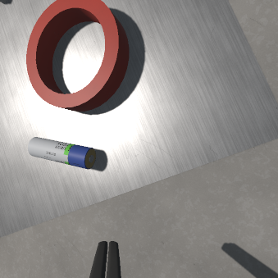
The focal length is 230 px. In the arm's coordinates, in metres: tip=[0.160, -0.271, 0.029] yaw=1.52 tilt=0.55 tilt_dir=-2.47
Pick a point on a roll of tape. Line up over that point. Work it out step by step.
Roll of tape: at (48, 42)
Spot straight below the gripper: (152, 207)
Offset right in the image ≈ -0.103 m
Offset up in the image ≈ 0.161 m
Image right, in the arm's axes = (cos(yaw), sin(yaw)) = (cos(1.52), sin(1.52)) = (0.051, 0.999)
Image up, in the arm's axes = (-sin(yaw), cos(yaw)) = (-0.999, 0.051)
Move = offset right * image right + offset up * image up = -0.103 * (0.051, 0.999) + 0.161 * (-0.999, 0.051) = (-0.166, -0.095) m
Target = tip + move = (0.160, -0.271) + (-0.166, -0.095) = (-0.006, -0.366) m
Length of the move = sqrt((-0.166)^2 + (-0.095)^2) = 0.191 m
Lined up before the move (within 0.02 m)? 0.191 >= 0.02, so no
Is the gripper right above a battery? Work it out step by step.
Battery: at (62, 152)
Spot straight below the gripper: (152, 207)
Offset right in the image ≈ -0.082 m
Offset up in the image ≈ 0.050 m
Image right, in the arm's axes = (cos(yaw), sin(yaw)) = (cos(1.52), sin(1.52)) = (0.051, 0.999)
Image up, in the arm's axes = (-sin(yaw), cos(yaw)) = (-0.999, 0.051)
Move = offset right * image right + offset up * image up = -0.082 * (0.051, 0.999) + 0.050 * (-0.999, 0.051) = (-0.054, -0.079) m
Target = tip + move = (0.160, -0.271) + (-0.054, -0.079) = (0.106, -0.350) m
Length of the move = sqrt((-0.054)^2 + (-0.079)^2) = 0.096 m
Lined up (within 0.02 m)? 0.096 >= 0.02, so no
